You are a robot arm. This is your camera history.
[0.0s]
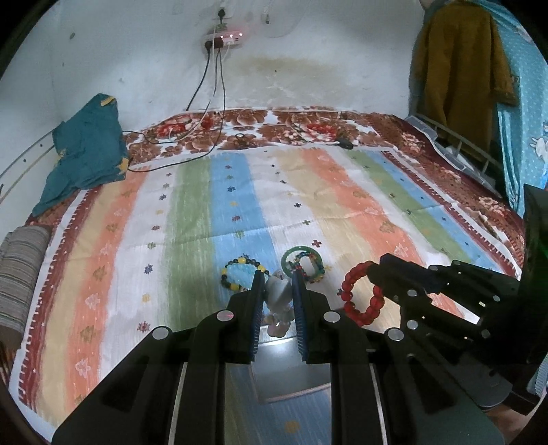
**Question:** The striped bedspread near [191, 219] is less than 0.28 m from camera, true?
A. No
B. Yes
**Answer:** A.

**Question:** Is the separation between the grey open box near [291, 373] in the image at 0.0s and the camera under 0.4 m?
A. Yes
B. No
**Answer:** A.

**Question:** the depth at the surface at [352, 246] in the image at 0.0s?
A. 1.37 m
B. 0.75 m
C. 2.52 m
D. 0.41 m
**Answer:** D.

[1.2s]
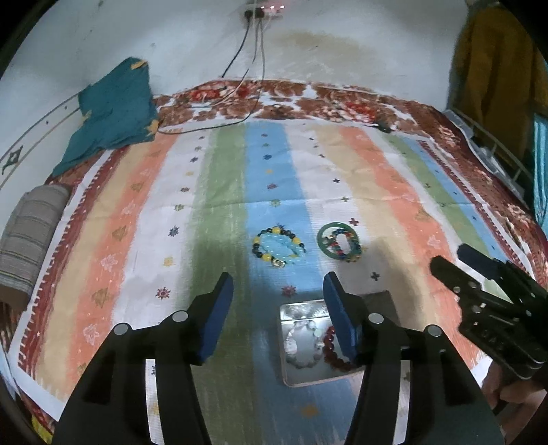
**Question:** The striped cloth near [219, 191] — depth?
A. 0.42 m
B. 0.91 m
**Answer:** A.

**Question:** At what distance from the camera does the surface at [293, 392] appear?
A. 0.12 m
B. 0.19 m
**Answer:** B.

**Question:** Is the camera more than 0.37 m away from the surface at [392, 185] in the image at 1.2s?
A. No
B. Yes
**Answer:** B.

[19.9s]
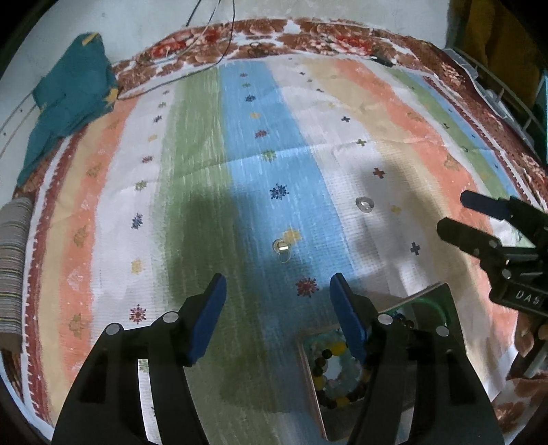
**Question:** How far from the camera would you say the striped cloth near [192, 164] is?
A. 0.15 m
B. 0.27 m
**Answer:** B.

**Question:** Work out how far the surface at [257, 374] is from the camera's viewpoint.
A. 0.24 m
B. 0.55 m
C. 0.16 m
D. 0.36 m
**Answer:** C.

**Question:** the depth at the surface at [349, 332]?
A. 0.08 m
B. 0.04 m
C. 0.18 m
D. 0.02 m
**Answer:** A.

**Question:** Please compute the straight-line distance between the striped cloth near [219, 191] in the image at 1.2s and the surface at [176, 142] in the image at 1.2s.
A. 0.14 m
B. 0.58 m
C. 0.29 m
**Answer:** C.

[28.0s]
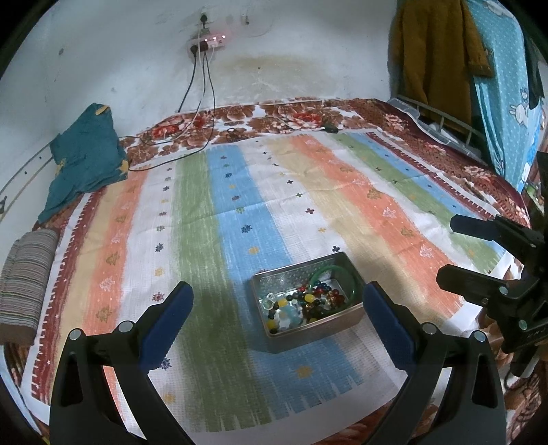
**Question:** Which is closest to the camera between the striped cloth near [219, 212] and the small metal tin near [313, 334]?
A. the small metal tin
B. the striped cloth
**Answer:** A.

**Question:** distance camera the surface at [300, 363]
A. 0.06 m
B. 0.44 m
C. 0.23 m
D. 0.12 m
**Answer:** C.

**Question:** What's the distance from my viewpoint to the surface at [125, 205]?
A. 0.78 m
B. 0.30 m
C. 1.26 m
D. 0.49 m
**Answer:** D.

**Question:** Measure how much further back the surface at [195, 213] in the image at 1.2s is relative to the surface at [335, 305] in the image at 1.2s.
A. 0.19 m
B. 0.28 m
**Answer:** B.

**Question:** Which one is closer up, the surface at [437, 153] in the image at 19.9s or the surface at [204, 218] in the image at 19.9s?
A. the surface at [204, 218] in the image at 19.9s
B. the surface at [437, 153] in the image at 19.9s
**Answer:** A.

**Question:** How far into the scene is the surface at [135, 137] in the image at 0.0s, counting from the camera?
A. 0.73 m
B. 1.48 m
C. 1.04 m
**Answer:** A.

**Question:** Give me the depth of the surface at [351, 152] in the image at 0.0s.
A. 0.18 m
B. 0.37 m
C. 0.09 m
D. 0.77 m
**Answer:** D.

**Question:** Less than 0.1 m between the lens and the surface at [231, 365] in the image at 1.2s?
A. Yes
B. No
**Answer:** B.

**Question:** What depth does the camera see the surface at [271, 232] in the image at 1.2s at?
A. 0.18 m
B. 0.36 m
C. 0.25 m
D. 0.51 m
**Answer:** B.

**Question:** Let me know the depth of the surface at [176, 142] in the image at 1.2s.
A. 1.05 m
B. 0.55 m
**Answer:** B.

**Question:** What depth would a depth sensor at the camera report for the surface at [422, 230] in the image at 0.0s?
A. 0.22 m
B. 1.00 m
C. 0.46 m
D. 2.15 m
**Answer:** C.

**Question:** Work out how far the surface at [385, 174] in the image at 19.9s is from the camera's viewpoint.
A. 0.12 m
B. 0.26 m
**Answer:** B.

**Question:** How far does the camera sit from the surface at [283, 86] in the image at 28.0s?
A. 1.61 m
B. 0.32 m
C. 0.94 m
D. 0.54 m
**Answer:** C.

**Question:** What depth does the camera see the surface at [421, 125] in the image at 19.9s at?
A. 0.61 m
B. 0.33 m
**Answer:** B.

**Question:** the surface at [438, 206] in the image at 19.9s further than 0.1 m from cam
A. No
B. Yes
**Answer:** B.

